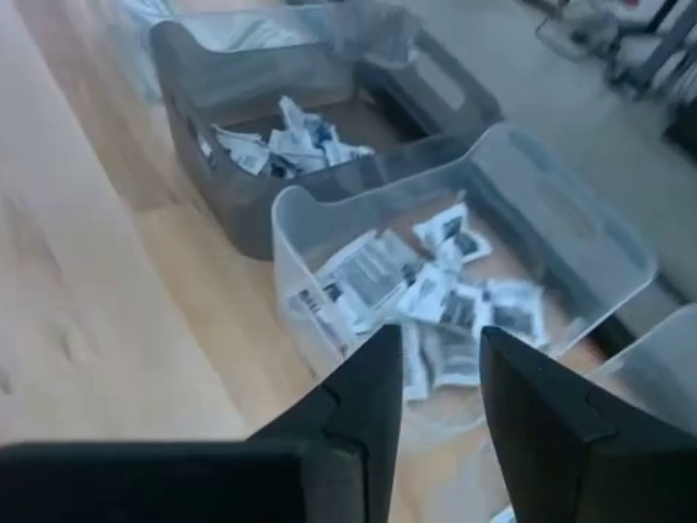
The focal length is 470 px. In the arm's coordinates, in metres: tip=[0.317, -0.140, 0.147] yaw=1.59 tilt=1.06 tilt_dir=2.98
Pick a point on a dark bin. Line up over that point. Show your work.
Dark bin: at (391, 108)
Where the gripper would land: (319, 496)
Error right in the image ≈ 0.027 m
Error up in the image ≈ 0.304 m
Image right, in the arm's axes = (cos(yaw), sin(yaw)) = (cos(1.59), sin(1.59)) = (-0.019, 1.000)
Image up, in the arm's axes = (-sin(yaw), cos(yaw)) = (-1.000, -0.019)
Move = error right * image right + error up * image up = 0.027 * (-0.019, 1.000) + 0.304 * (-1.000, -0.019) = (-0.305, 0.021) m
Goal = tip + move = (0.317, -0.140) + (-0.305, 0.021) = (0.012, -0.119) m
Length of the move = sqrt((-0.305)^2 + 0.021^2) = 0.306 m
Lined up before moving (within 0.02 m)? 0.306 >= 0.02, so no
